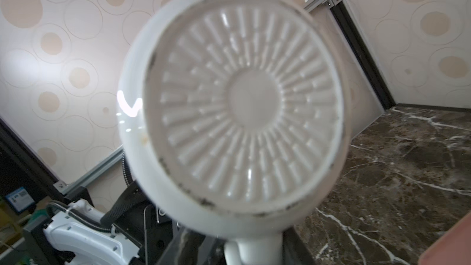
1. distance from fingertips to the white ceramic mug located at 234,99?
2.5 in
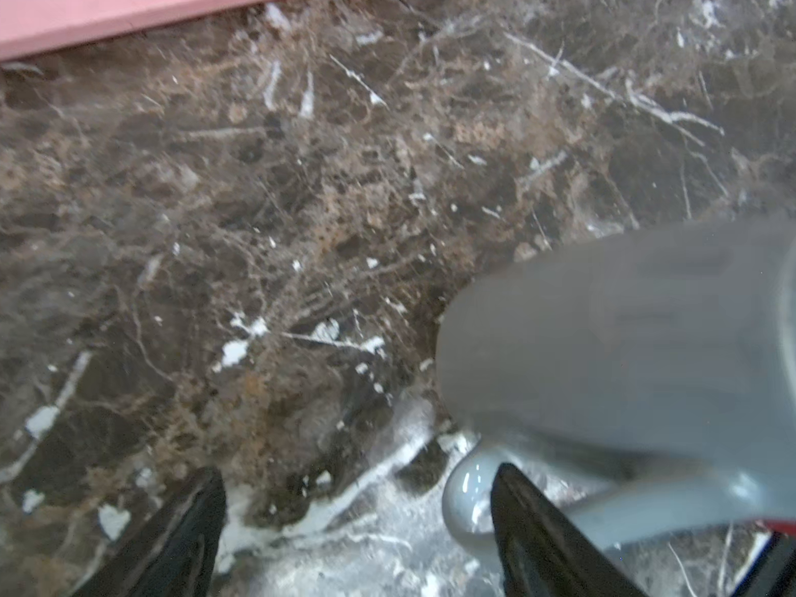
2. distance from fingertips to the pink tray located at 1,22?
7.9 in
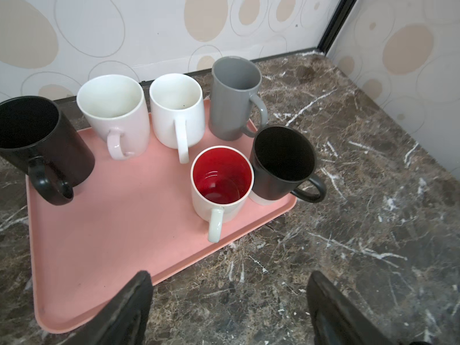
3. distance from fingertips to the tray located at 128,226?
9.4 in
